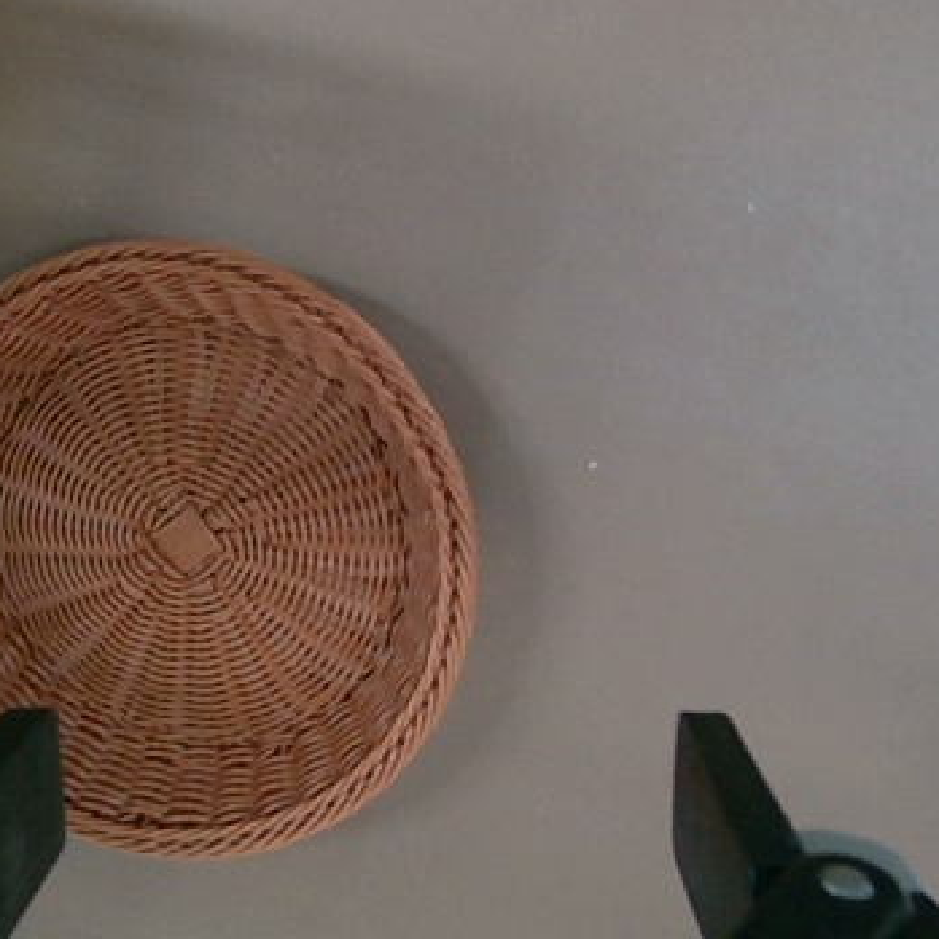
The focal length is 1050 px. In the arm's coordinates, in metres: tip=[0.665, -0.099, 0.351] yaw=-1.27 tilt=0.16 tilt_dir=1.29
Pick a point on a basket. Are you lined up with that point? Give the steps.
Basket: at (173, 526)
Going straight down, the gripper lands at: (520, 442)
Gap right in the image ≈ -0.172 m
Gap up in the image ≈ -0.041 m
Image right, in the arm's axes = (cos(yaw), sin(yaw)) = (cos(-1.27), sin(-1.27)) = (0.296, -0.955)
Image up, in the arm's axes = (-sin(yaw), cos(yaw)) = (0.955, 0.296)
Move = gap right · image right + gap up · image up = -0.172 · (0.296, -0.955) + (-0.041) · (0.955, 0.296) = (-0.090, 0.152) m
New position = tip + move = (0.665, -0.099) + (-0.090, 0.152) = (0.575, 0.053) m
Length of the move = √((-0.090)² + 0.152²) = 0.177 m
Lined up (within 0.02 m)? 0.177 ≥ 0.02, so no
